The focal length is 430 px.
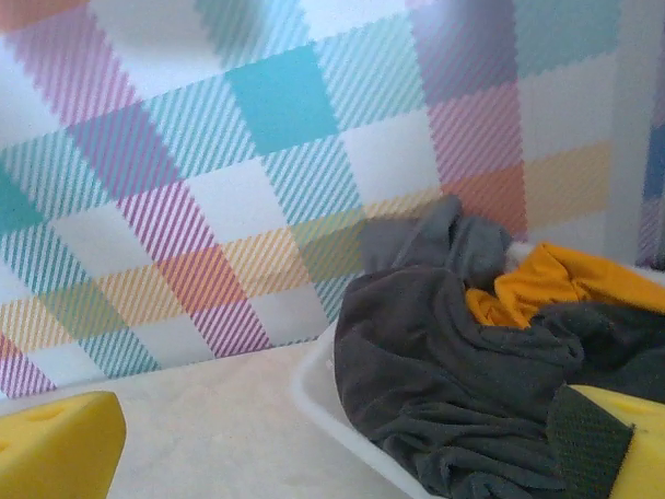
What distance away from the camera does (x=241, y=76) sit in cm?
40.0

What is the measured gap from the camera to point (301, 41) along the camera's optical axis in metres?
0.383

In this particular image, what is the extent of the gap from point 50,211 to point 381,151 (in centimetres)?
37.6

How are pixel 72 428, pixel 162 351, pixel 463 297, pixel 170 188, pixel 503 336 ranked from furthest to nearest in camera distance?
1. pixel 162 351
2. pixel 170 188
3. pixel 463 297
4. pixel 503 336
5. pixel 72 428

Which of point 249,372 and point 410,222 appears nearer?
point 410,222

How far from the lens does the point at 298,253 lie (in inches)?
20.28

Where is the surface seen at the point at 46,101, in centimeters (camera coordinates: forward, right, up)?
(41.0, -27.7, 14.4)

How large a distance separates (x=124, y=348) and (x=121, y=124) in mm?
334

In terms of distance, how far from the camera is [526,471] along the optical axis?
0.849 ft

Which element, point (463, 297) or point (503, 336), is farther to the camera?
point (463, 297)

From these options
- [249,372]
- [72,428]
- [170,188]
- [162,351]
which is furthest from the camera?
[162,351]

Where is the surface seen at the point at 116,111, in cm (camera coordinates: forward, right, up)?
(41.7, -21.2, 13.6)

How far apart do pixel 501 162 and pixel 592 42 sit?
5.12 inches

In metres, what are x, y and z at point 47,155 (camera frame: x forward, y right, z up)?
(0.442, -0.297, 0.098)

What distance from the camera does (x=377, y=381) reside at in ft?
1.132

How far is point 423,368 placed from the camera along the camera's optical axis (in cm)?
33.5

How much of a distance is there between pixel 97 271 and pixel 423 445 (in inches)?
17.32

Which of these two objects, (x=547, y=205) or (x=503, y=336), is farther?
(x=547, y=205)

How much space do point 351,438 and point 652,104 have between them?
425 millimetres

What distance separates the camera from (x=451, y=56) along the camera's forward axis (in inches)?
15.45

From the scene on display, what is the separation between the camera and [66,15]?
0.368 meters

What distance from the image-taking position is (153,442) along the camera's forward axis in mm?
501

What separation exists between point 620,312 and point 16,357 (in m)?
0.753
